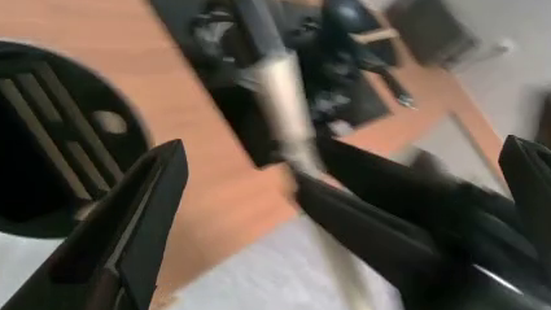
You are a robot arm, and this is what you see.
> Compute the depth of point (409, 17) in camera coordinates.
The camera is 180.6cm from point (409, 17).
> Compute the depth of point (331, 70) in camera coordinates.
The camera is 99.7cm from point (331, 70).
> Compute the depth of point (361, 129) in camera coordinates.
The camera is 109.2cm from point (361, 129).
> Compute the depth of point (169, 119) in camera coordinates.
The camera is 61.7cm from point (169, 119).
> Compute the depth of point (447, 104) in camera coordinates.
The camera is 175.3cm from point (447, 104).
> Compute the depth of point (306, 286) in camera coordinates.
The camera is 184.4cm from point (306, 286).
